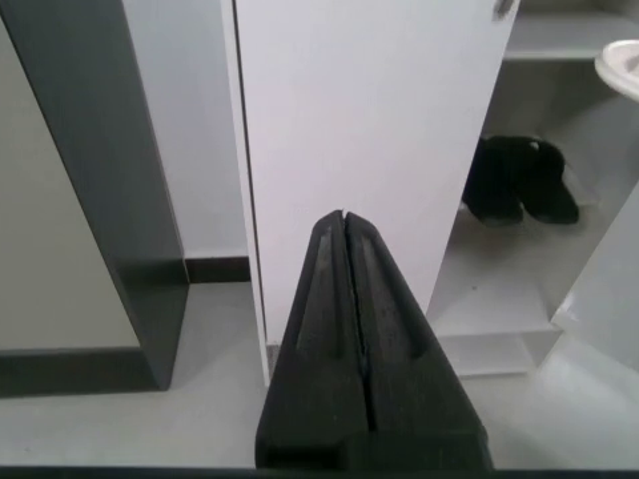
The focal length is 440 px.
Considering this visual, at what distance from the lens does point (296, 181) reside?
45.7 centimetres

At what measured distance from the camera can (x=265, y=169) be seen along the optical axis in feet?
1.45

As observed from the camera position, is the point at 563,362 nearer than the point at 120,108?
No

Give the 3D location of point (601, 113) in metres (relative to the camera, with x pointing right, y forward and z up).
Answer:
(0.372, 0.581, 0.166)

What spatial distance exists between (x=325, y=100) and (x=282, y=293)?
0.869 ft

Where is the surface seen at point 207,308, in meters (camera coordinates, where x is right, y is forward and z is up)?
(-0.220, 0.843, -0.134)

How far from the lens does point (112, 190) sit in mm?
524

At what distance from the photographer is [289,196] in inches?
18.46

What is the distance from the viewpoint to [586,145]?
0.61 m

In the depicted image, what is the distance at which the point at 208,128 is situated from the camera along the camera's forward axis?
0.69 metres

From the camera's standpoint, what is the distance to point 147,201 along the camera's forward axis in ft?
2.13

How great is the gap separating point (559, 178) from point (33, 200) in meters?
0.64

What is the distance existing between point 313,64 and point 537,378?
0.66 m

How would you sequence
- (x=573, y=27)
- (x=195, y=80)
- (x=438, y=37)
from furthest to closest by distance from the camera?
1. (x=195, y=80)
2. (x=573, y=27)
3. (x=438, y=37)

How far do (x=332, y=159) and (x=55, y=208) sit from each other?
0.974ft

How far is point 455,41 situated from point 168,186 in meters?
0.54

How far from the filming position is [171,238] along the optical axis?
77.4 centimetres

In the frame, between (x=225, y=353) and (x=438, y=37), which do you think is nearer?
(x=438, y=37)

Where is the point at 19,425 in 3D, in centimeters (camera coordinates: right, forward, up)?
(-46.9, 65.8, -29.0)

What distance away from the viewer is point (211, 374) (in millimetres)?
739

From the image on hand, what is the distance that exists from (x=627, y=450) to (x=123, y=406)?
2.616 feet

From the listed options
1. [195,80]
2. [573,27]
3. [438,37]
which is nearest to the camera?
[438,37]
